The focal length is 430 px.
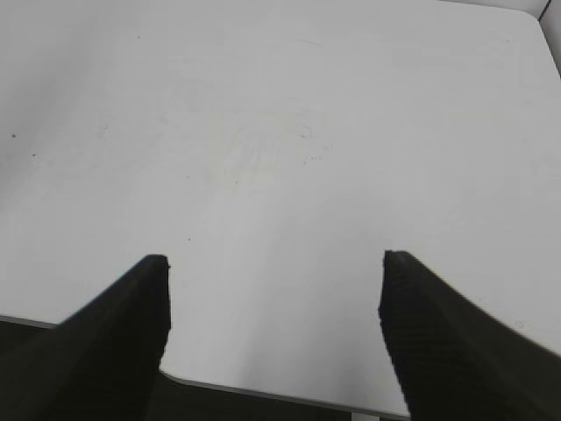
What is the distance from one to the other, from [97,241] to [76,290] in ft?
0.154

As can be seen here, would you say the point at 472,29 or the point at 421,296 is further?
the point at 472,29

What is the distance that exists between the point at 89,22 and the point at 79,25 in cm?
1.4

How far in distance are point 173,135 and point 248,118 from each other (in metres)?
0.084

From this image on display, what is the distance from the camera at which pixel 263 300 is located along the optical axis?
358 millimetres

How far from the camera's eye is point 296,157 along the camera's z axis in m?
0.456

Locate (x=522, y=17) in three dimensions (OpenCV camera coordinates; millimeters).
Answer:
(353, -259, 636)

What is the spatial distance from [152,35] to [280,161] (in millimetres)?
270

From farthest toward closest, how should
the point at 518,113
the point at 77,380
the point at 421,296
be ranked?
the point at 518,113, the point at 421,296, the point at 77,380

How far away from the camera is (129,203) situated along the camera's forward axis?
40.9cm

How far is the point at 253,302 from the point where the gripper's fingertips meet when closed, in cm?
24.5

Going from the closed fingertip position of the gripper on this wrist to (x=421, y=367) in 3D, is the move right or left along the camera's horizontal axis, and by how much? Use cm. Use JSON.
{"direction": "right", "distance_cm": 3.2}

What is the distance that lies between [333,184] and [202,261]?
15.2cm

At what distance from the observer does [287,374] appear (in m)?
0.324

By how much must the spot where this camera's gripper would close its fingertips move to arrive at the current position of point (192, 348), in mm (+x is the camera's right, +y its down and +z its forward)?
(-68, 93, 211)

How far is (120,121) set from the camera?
47.3 cm

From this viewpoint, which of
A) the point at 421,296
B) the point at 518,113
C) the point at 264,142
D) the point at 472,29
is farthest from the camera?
the point at 472,29

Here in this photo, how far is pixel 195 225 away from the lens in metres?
0.398

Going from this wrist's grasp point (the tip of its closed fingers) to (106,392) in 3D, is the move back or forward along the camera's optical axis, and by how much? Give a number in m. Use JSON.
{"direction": "back", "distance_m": 0.042}

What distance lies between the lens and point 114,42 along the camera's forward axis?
1.826ft

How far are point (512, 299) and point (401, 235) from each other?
105 millimetres

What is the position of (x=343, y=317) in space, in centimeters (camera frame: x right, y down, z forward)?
(5.0, 10.1, 35.2)

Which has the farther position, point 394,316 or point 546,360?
point 394,316

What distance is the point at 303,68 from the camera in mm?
543

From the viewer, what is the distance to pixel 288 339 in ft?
1.116

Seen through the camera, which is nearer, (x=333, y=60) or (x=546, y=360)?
(x=546, y=360)

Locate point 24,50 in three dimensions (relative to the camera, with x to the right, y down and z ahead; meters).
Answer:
(-0.321, -0.179, 0.539)
